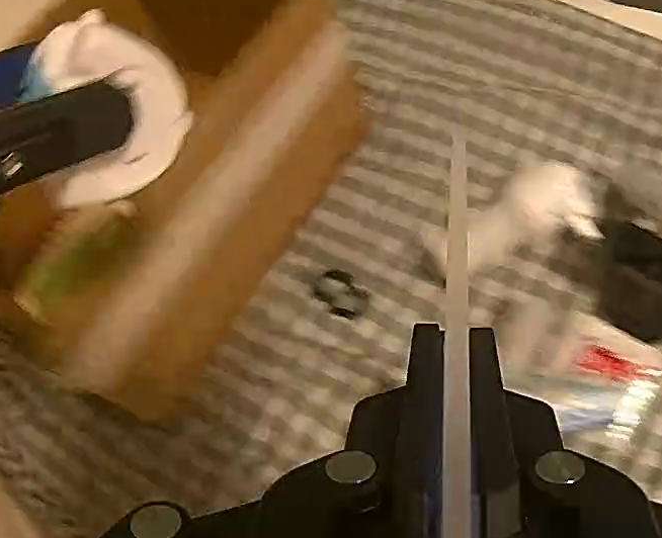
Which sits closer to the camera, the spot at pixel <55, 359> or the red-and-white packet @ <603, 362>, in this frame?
The spot at pixel <55, 359>

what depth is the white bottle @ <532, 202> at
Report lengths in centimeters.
34.9 cm

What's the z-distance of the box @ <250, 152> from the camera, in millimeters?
337 mm

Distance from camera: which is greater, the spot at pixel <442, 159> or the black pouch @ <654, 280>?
The spot at pixel <442, 159>

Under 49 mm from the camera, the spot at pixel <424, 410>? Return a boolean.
False

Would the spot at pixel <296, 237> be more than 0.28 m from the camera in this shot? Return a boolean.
True

